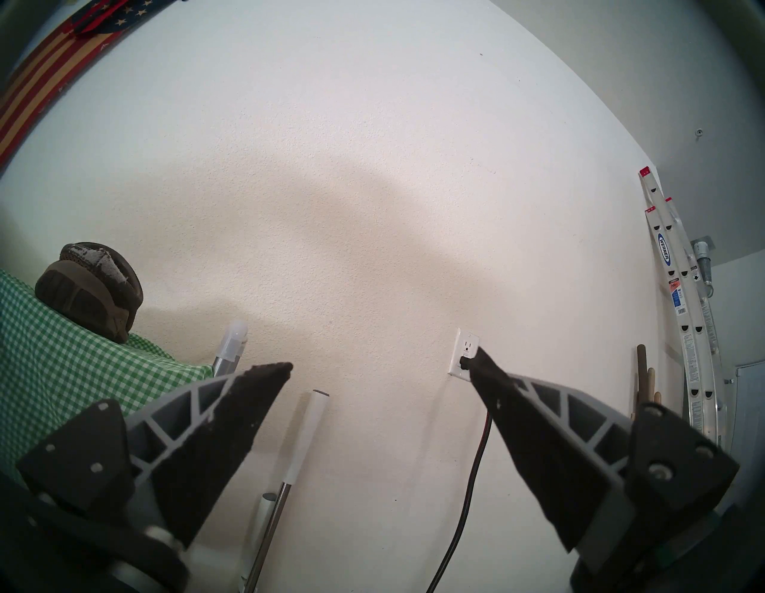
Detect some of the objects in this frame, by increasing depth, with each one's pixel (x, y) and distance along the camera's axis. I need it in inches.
white handled metal pole: [229, 351]; 8.8 in
white handled metal pole: [264, 510]; 16.8 in
white handled metal pole: [318, 400]; 19.9 in
white electrical outlet: [466, 344]; 27.4 in
wooden handle: [644, 396]; 37.0 in

